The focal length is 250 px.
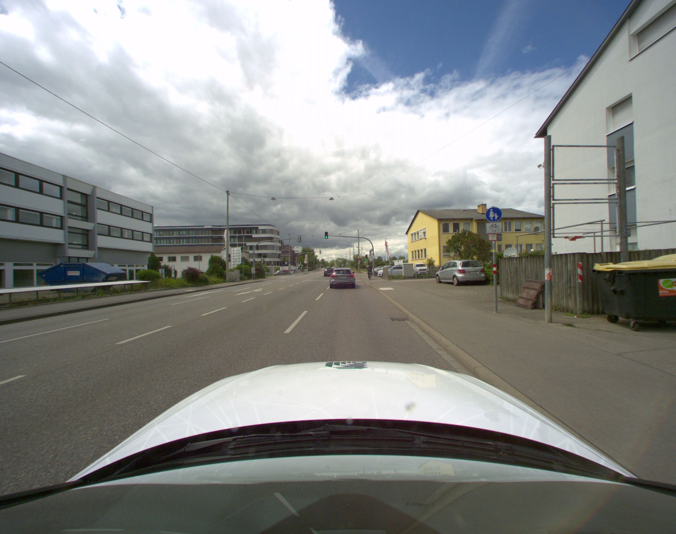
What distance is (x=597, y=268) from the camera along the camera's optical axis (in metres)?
5.68

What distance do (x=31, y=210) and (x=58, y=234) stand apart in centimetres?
348

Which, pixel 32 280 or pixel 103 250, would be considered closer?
pixel 32 280

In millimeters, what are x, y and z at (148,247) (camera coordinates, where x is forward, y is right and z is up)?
(44195, -33945, 3027)

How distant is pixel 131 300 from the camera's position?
13.7 meters

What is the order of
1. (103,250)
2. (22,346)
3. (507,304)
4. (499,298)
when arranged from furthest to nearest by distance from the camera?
(103,250) → (499,298) → (507,304) → (22,346)

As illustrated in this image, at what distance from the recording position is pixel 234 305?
1075 centimetres

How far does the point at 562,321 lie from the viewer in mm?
6071

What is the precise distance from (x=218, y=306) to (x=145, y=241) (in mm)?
45817

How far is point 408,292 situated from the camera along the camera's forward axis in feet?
44.8

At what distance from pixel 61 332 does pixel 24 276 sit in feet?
125

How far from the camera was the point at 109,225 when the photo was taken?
36.4 meters

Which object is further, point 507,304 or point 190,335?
point 507,304

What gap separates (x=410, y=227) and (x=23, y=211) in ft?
166

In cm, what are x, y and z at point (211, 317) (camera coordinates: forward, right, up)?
(803, -416, -164)

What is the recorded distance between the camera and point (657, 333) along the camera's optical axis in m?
4.76

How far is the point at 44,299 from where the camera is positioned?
1336 cm

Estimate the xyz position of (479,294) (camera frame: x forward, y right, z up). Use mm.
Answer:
(11123, 6028, -1259)

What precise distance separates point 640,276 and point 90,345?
1102 cm

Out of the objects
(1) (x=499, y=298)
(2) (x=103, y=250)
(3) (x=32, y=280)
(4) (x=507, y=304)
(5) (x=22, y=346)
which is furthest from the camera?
(2) (x=103, y=250)

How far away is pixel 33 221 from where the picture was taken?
3000cm

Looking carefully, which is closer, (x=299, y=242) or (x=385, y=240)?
(x=385, y=240)

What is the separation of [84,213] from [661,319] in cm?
5080
